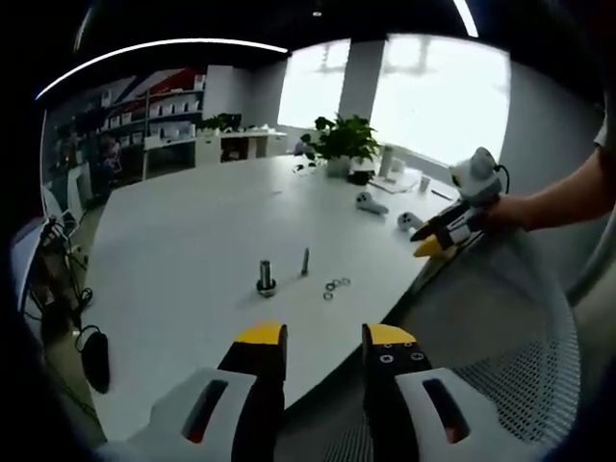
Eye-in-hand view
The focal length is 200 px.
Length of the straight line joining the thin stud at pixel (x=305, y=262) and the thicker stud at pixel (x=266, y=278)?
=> About 0.092 meters.
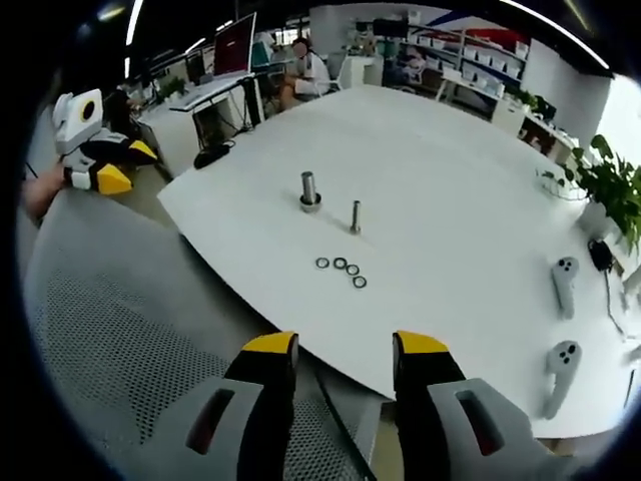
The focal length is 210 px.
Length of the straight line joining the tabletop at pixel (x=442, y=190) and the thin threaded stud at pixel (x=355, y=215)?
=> About 0.220 meters.
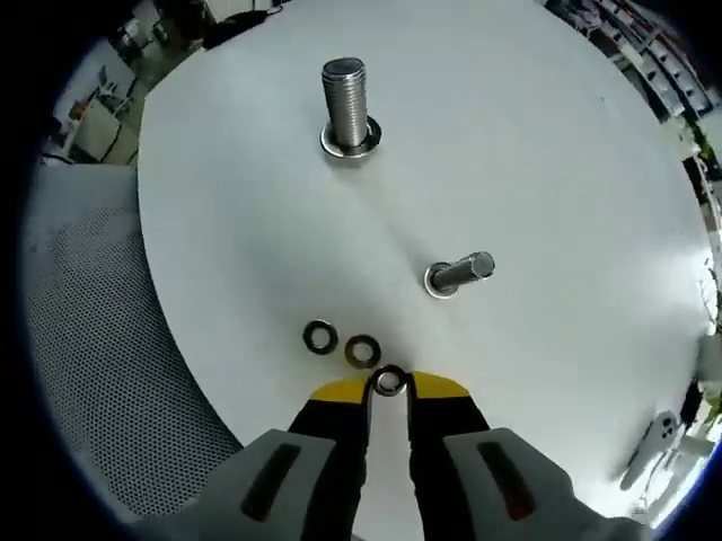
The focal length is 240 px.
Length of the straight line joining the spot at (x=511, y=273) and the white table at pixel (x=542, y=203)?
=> About 0.063 meters.
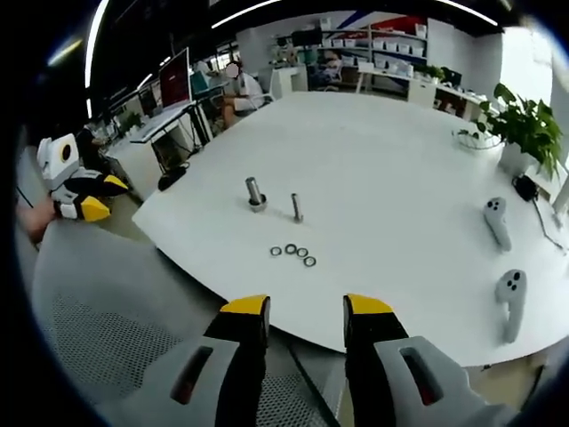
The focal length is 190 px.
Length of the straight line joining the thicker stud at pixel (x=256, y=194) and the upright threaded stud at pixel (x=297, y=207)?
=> About 0.086 meters.
